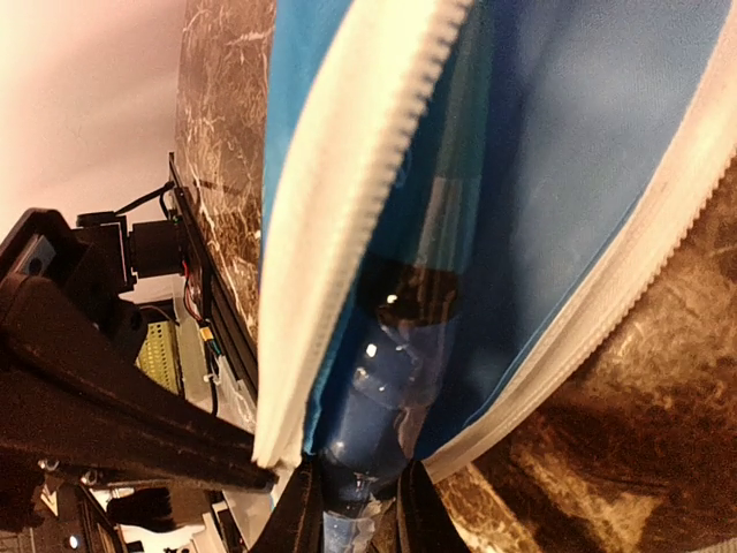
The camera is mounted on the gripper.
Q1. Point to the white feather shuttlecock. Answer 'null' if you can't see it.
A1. null

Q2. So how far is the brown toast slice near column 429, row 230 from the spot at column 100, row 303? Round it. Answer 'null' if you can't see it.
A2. null

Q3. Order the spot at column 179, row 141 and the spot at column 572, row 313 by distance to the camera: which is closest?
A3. The spot at column 572, row 313.

